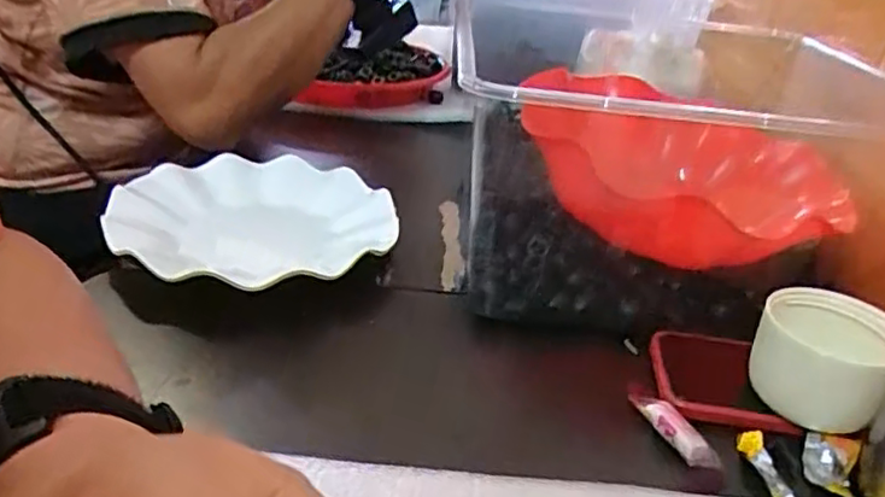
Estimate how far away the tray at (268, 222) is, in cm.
49.3
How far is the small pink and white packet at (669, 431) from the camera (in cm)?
35.5
